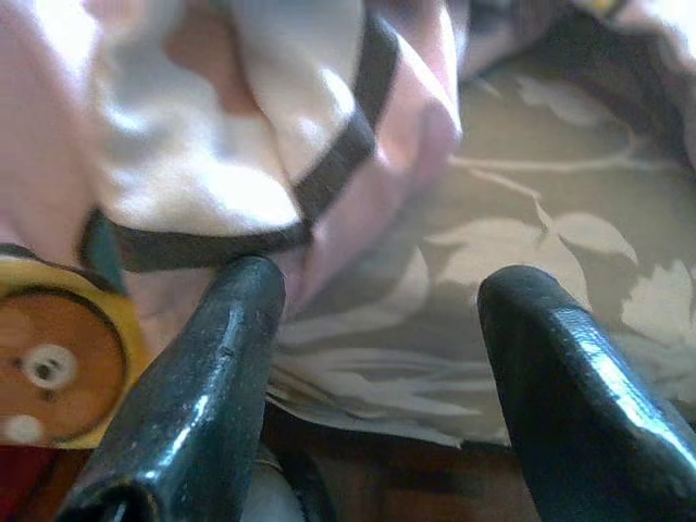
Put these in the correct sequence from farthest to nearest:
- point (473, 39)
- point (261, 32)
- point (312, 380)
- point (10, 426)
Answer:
1. point (312, 380)
2. point (473, 39)
3. point (10, 426)
4. point (261, 32)

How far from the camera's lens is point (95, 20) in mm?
86

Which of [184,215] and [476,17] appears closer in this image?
[184,215]

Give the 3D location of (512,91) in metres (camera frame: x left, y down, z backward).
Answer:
(-0.066, -0.069, -0.177)

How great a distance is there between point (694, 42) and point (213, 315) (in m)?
0.177

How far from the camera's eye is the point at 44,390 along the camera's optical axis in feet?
0.470

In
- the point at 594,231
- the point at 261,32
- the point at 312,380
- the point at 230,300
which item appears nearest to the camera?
the point at 230,300

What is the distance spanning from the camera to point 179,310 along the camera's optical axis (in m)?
0.105

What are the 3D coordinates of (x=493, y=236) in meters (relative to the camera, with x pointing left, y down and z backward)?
(-0.059, -0.010, -0.180)

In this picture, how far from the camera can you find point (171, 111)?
0.302 feet

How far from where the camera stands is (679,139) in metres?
0.169

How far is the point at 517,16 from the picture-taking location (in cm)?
15.8

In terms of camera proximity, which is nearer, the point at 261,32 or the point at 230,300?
the point at 230,300

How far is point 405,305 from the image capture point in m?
0.182

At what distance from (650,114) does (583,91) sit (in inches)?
1.05

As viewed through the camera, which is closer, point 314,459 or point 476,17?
point 476,17

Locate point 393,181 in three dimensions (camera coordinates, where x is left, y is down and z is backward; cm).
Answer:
(-1.2, -2.2, -11.9)

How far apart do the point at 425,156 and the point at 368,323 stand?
8.9 centimetres

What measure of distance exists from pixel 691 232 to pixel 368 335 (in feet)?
0.483

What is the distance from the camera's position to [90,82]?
8.5cm

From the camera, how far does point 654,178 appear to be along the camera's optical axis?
0.596 ft

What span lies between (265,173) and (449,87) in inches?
2.13
